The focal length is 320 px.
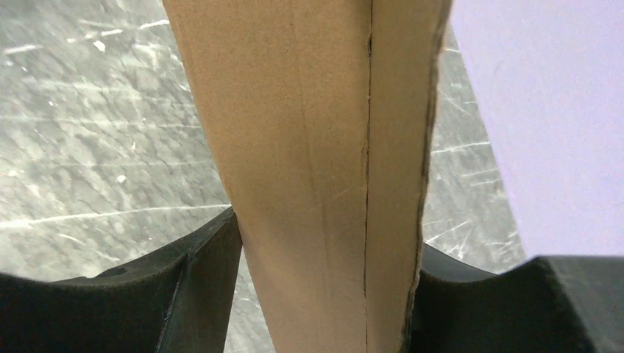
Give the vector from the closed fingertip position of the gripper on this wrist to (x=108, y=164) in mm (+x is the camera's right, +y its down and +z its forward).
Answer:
(-167, -27, 112)

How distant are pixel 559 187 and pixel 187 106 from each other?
1.639 feet

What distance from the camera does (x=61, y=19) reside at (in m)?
0.251

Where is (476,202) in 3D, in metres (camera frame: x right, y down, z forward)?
(0.242, 0.042, 0.485)

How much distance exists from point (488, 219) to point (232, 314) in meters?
0.405

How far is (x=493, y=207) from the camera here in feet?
1.657

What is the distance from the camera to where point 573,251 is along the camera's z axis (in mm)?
476

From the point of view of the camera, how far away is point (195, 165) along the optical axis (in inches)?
11.57

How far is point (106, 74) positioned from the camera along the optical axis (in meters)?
0.264

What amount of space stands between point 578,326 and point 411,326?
0.156ft

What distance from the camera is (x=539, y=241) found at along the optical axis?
0.513m

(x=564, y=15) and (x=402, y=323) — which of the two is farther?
(x=564, y=15)

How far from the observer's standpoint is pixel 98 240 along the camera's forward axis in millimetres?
256

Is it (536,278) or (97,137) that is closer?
(536,278)

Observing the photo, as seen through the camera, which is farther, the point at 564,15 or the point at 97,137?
the point at 564,15

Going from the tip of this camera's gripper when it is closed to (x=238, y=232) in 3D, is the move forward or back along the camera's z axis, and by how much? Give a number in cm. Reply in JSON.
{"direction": "back", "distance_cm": 2.1}

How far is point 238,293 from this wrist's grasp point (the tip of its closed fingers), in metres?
0.198

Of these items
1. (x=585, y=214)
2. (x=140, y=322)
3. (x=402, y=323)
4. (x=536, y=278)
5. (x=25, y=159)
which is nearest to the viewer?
(x=536, y=278)

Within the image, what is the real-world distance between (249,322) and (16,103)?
0.264 m

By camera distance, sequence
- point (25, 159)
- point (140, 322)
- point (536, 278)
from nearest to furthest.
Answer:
point (536, 278) → point (140, 322) → point (25, 159)

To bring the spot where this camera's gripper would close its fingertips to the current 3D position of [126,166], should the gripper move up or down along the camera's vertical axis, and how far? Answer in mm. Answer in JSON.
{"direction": "up", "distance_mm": 26}

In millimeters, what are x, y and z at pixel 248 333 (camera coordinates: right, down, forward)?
(-68, 155, 310)

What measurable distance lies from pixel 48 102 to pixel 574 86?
0.546 metres

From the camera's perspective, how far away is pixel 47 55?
24.6 centimetres

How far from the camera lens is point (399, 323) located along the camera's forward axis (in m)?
0.082

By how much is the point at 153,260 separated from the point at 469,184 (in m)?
0.479

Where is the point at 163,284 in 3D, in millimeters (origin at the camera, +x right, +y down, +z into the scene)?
(-33, 24, 68)
